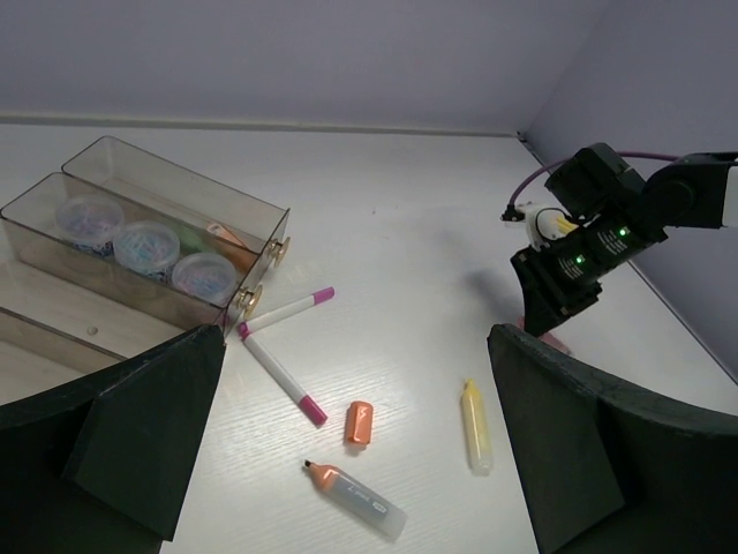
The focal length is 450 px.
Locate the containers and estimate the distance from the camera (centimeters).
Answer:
(173, 191), 53.7 centimeters

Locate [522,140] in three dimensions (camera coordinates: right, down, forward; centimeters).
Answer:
(34.9, -33.1, 103.8)

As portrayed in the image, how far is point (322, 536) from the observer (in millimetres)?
378

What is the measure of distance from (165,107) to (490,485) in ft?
2.17

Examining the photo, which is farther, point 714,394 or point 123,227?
point 714,394

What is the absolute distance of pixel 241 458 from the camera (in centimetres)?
39.6

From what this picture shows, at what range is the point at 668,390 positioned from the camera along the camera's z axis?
2.066ft

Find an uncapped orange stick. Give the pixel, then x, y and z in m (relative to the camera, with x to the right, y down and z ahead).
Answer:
(358,501), at (-0.012, 0.192, 0.396)

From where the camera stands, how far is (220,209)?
539 millimetres

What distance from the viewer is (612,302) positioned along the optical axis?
715 mm

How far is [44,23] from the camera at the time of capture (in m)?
0.52

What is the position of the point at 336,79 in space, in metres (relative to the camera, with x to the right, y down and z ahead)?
(-0.059, -0.335, 0.736)

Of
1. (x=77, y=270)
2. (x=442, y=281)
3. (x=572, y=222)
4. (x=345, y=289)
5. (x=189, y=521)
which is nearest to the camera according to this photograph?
(x=189, y=521)

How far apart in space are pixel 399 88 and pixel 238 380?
1.965ft

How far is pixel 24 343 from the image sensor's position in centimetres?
38.1

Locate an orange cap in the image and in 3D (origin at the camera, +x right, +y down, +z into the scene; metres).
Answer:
[359, 423], at (-0.013, 0.136, 0.439)

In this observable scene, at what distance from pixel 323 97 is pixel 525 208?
1.316 feet

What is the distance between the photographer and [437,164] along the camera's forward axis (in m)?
0.80

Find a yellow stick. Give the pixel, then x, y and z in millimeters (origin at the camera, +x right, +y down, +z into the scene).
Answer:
(475, 427), at (111, 154, 481)

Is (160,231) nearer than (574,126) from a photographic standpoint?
Yes

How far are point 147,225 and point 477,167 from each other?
596 mm
